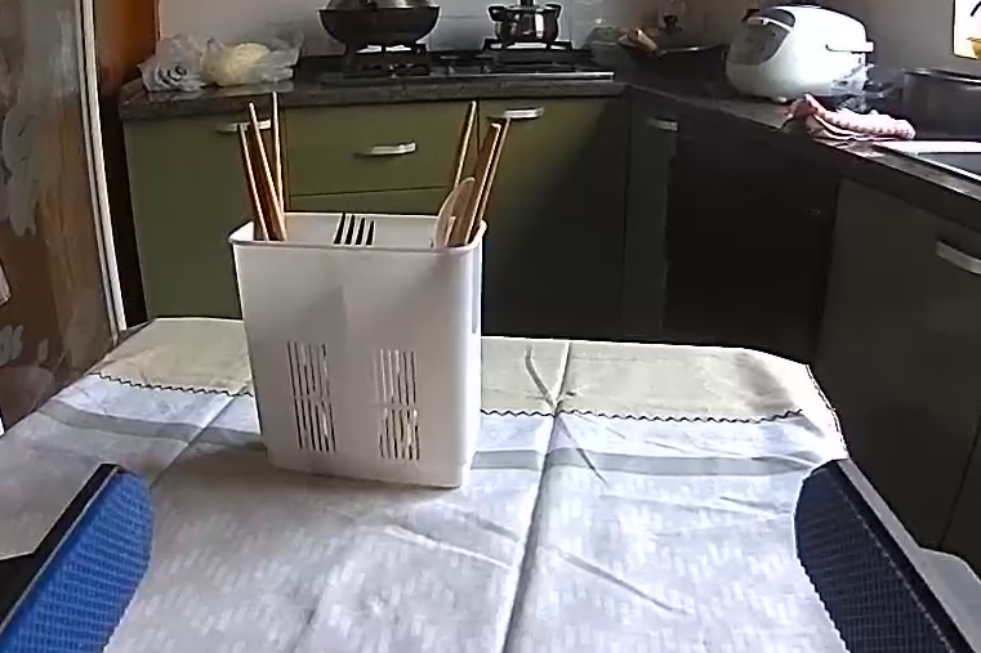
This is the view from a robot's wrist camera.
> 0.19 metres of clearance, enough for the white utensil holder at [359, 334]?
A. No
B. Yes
B
